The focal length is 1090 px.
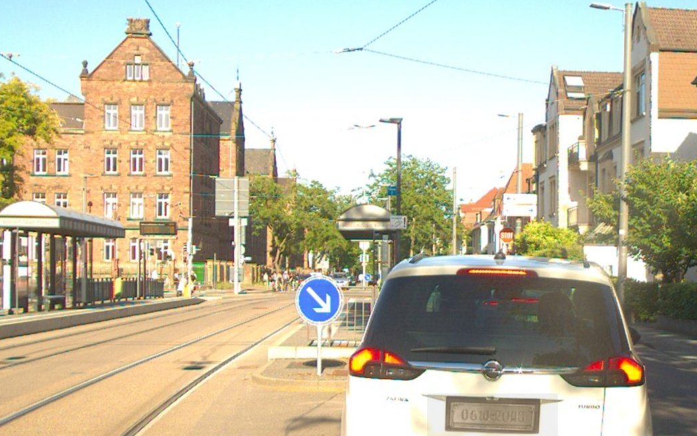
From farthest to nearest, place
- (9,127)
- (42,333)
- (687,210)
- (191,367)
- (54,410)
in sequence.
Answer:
(9,127) > (687,210) > (42,333) > (191,367) > (54,410)

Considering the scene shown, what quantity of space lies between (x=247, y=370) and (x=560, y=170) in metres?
51.5

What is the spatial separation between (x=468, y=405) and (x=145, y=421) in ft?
21.4

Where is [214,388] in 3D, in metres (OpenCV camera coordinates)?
(-1.77, 2.17, 14.63)

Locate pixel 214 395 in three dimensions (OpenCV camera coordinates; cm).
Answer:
(-169, 214, 1391)

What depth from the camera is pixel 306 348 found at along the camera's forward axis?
1773 centimetres

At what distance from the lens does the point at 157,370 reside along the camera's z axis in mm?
17539

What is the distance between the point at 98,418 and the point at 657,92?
41647 millimetres

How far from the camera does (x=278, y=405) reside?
41.8 ft

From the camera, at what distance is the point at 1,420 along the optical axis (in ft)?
38.5

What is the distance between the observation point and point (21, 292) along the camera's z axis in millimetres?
31818

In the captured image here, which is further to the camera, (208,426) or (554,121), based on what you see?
(554,121)

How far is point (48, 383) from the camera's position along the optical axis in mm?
15574

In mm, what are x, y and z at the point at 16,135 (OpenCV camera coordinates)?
(-17060, -3981, 58425)

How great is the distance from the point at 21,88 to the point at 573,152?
31.1 metres

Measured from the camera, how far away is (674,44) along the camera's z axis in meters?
49.4

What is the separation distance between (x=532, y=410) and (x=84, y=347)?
18.6m

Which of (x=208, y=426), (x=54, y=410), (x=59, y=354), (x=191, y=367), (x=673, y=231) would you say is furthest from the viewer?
(x=673, y=231)

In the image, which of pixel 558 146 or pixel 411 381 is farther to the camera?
pixel 558 146

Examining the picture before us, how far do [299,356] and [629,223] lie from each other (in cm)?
1939

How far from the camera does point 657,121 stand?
49.0 m

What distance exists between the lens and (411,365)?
19.1ft
